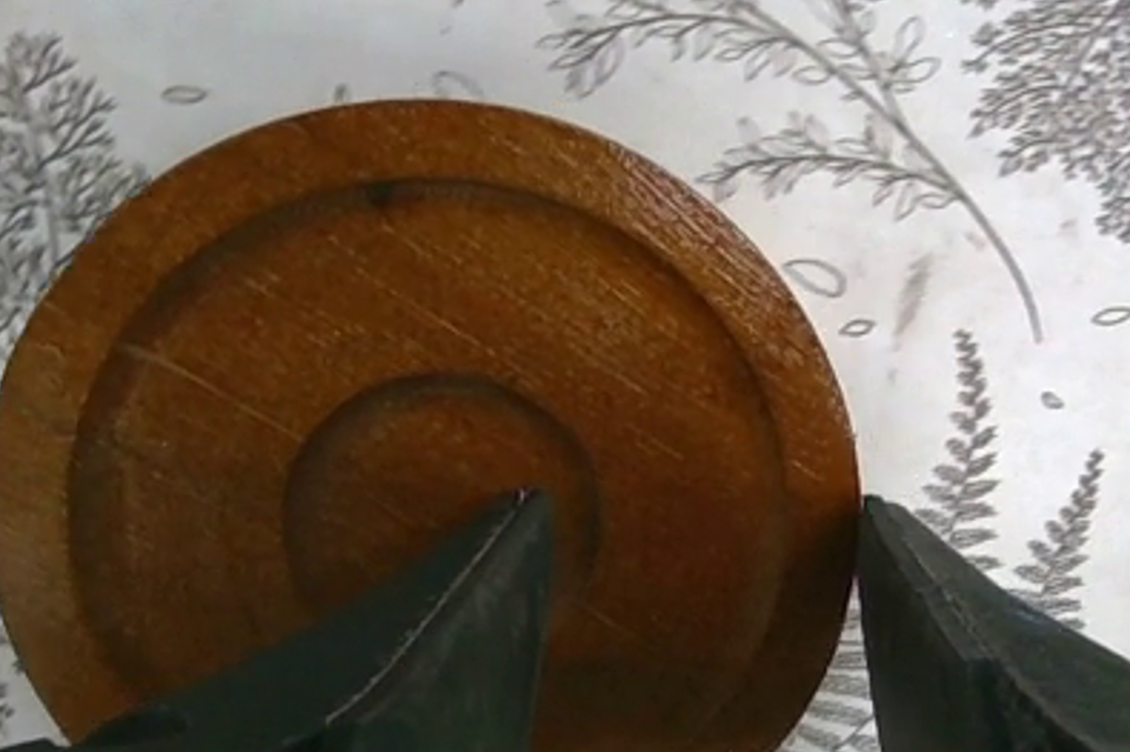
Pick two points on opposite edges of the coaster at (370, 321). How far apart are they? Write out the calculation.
Physical span ≈ 10.5 cm
Edge pixels: (30, 324), (838, 620)
Apparent span = √((838 − 30)² + (620 − 324)²) = 861 px
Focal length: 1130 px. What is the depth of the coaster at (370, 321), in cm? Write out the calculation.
Distance from the camera = focal length × physical span ÷ apparent span = 1130 × 10.5 ÷ 861 = 13.8 cm
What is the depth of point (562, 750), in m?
0.15
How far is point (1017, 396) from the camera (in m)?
0.16
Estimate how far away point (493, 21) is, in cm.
13.9
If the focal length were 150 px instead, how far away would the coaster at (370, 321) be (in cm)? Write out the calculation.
Distance from the camera = focal length × physical span ÷ apparent span = 150 × 10.5 ÷ 861 = 1.8 cm
